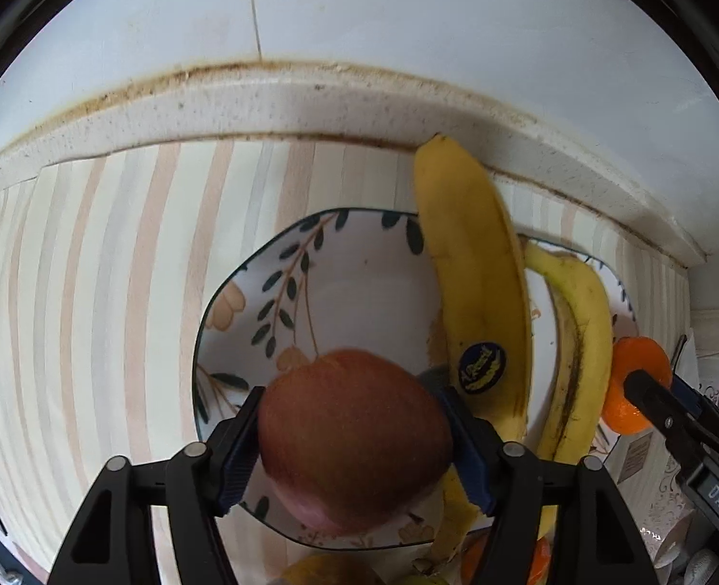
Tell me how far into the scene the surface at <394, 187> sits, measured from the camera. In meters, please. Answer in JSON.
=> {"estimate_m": 0.149}
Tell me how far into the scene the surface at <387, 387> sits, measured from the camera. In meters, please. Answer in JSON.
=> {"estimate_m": 0.088}
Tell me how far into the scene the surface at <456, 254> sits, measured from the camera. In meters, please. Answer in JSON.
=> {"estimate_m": 0.098}
